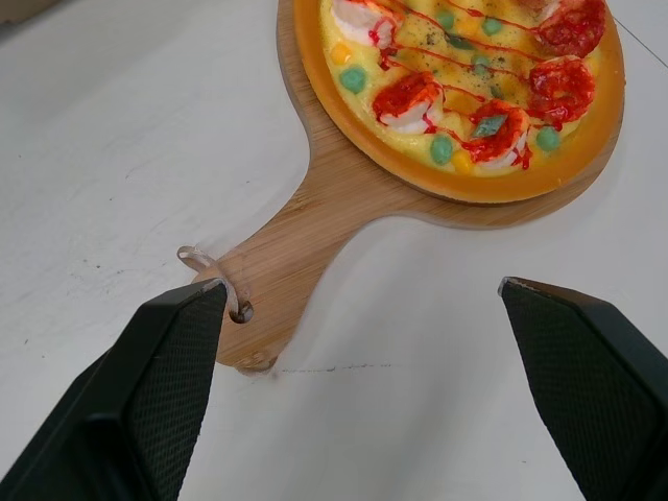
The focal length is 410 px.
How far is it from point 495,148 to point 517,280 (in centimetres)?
11.1

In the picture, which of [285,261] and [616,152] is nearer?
[285,261]

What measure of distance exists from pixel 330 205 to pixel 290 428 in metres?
0.102

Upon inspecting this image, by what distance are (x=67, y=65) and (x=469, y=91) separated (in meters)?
0.199

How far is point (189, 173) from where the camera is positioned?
197 millimetres

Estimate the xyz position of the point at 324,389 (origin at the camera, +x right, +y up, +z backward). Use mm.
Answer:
(-5, -63, -185)

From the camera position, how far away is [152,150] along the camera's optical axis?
19.5 centimetres

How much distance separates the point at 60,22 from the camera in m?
0.203

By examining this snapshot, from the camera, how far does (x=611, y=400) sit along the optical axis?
65mm

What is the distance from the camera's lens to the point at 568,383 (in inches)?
2.99

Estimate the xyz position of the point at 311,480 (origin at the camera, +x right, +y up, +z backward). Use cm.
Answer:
(-1.0, -9.8, -17.3)

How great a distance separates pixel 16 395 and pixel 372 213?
168 millimetres

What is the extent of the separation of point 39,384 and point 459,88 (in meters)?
0.232

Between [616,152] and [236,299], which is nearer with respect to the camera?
[236,299]

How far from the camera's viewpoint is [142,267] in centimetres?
18.4

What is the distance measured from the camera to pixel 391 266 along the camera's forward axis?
0.203 metres

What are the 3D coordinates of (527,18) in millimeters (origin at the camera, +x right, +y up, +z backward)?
(105, 128, -221)

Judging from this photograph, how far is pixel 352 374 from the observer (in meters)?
0.189

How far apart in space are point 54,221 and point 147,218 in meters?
0.039

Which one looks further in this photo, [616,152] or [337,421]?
[616,152]

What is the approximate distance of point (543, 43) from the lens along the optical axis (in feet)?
0.720
